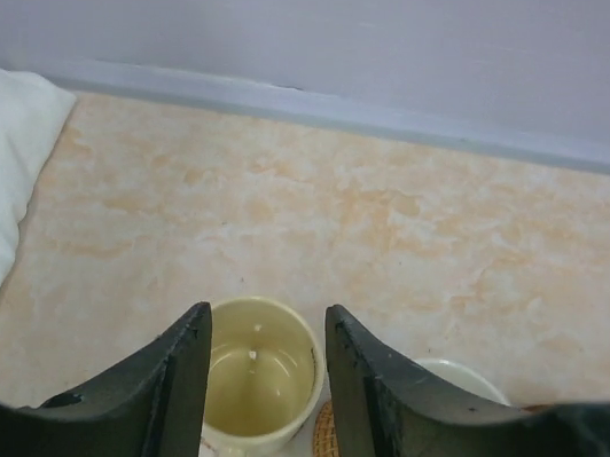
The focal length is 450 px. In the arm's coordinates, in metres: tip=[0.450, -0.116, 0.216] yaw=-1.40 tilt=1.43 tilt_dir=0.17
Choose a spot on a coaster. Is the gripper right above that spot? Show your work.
Coaster: at (325, 449)
Spot straight below the gripper: (254, 431)
Offset right in the image ≈ 0.048 m
Offset up in the image ≈ -0.010 m
Image right, in the arm's axes = (cos(yaw), sin(yaw)) = (cos(-1.40), sin(-1.40)) = (0.170, -0.985)
Image up, in the arm's axes = (-sin(yaw), cos(yaw)) = (0.985, 0.170)
Move = offset right × image right + offset up × image up = 0.048 × (0.170, -0.985) + (-0.010) × (0.985, 0.170) = (-0.002, -0.049) m
Goal = tip + move = (0.450, -0.116) + (-0.002, -0.049) = (0.448, -0.165) m
Distance to move = √((-0.002)² + (-0.049)²) = 0.049 m
Lined up (within 0.02 m)? 0.049 ≥ 0.02, so no
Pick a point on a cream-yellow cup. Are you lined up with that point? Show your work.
Cream-yellow cup: at (266, 363)
Spot straight below the gripper: (254, 431)
Offset right in the image ≈ 0.007 m
Offset up in the image ≈ 0.048 m
Image right, in the arm's axes = (cos(yaw), sin(yaw)) = (cos(-1.40), sin(-1.40)) = (0.170, -0.985)
Image up, in the arm's axes = (-sin(yaw), cos(yaw)) = (0.985, 0.170)
Move = offset right × image right + offset up × image up = 0.007 × (0.170, -0.985) + 0.048 × (0.985, 0.170) = (0.048, 0.001) m
Goal = tip + move = (0.450, -0.116) + (0.048, 0.001) = (0.498, -0.115) m
Distance to move = √(0.048² + 0.001²) = 0.048 m
Lined up (within 0.02 m)? 0.048 ≥ 0.02, so no
